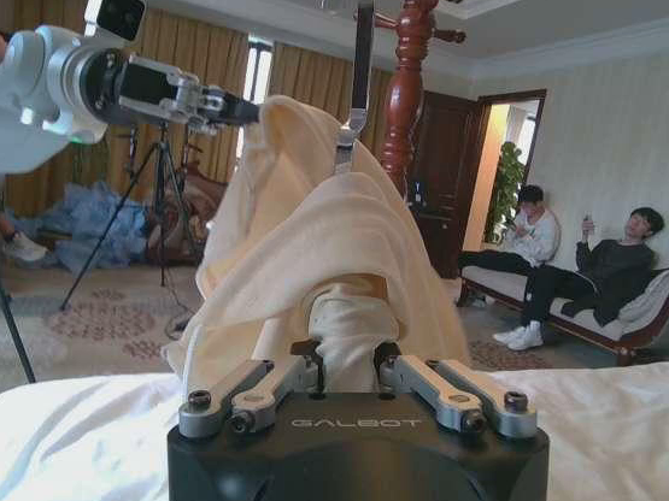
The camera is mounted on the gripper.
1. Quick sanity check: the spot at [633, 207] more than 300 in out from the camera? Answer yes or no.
No.
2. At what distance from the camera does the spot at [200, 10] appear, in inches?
I'd say 164.3 in.
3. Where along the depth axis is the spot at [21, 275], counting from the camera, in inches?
The camera is 116.6 in from the spot at [21, 275].
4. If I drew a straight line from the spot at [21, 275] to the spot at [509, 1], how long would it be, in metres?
The distance is about 3.970 m.
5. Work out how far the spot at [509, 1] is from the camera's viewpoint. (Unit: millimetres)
I'd estimate 3554 mm.
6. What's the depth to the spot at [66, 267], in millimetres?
I'd say 3238 mm.
